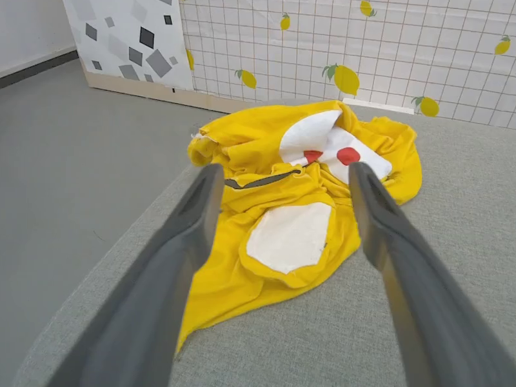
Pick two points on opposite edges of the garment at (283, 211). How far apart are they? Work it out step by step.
Actual size ≈ 18.2 cm
Opposite edges: (238, 112), (317, 286)
Size in pixels = √((317 - 238)² + (286 - 112)²) = 191 px
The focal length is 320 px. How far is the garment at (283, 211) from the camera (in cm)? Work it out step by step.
Distance from the camera = focal length × actual size / size in pixels = 320 × 18.2 / 191 = 30.5 cm
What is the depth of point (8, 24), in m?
1.42
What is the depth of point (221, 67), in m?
1.13
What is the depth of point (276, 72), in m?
1.07
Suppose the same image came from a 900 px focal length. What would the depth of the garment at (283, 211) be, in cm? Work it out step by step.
Distance from the camera = focal length × actual size / size in pixels = 900 × 18.2 / 191 = 85.8 cm
